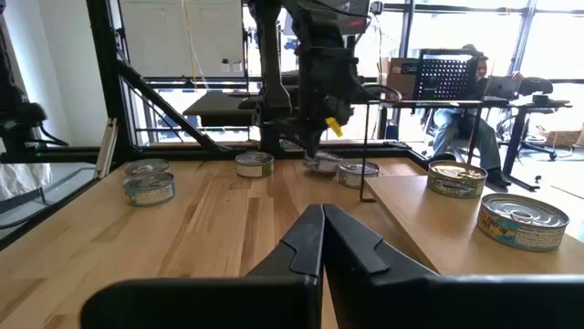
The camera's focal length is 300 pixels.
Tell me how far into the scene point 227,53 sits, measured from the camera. About 341 centimetres from the camera.
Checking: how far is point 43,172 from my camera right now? Estimated at 258 centimetres.
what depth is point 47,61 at Approximately 292 centimetres.
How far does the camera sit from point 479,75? I'd say 243 centimetres.
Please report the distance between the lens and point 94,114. The camera is 319 centimetres from point 94,114.
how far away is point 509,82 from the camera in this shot It's roughly 274 centimetres from the lens.
